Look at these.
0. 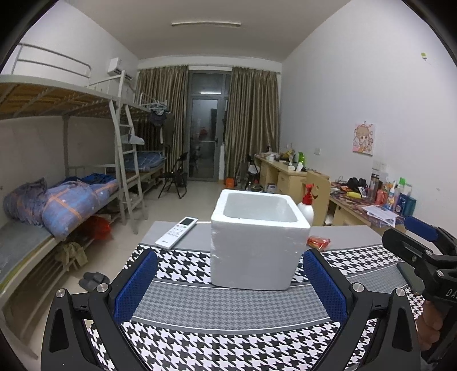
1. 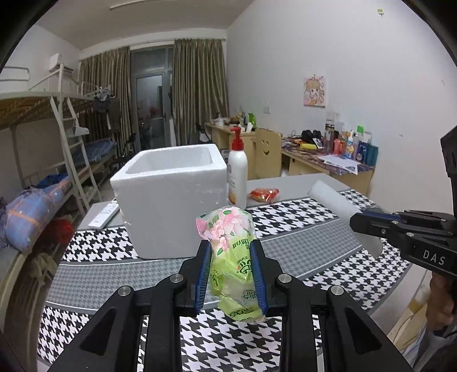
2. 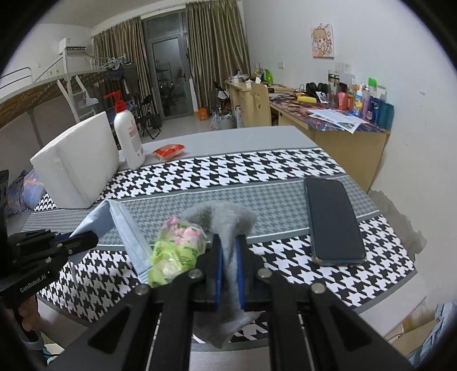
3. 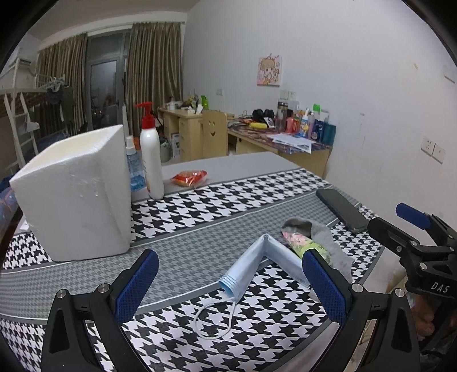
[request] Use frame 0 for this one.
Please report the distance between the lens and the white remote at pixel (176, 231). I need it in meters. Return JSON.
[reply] {"estimate_m": 0.499}
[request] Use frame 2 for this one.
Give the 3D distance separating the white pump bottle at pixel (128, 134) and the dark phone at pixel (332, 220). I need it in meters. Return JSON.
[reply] {"estimate_m": 0.422}
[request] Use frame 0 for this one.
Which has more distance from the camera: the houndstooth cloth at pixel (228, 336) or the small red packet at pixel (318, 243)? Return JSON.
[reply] {"estimate": "small red packet"}
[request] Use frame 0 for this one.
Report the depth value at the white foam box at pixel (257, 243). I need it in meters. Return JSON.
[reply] {"estimate_m": 0.290}
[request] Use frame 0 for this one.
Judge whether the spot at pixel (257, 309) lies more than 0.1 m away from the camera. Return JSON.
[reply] {"estimate": true}
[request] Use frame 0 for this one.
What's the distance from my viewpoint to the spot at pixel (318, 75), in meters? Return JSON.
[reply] {"estimate_m": 1.847}
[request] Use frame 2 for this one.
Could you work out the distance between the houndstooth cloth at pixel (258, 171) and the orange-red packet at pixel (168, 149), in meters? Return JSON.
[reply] {"estimate_m": 0.212}
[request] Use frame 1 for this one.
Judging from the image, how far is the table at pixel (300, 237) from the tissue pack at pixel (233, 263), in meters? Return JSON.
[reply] {"estimate_m": 0.276}
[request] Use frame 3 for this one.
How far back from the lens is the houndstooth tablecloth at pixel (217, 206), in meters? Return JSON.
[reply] {"estimate_m": 0.347}
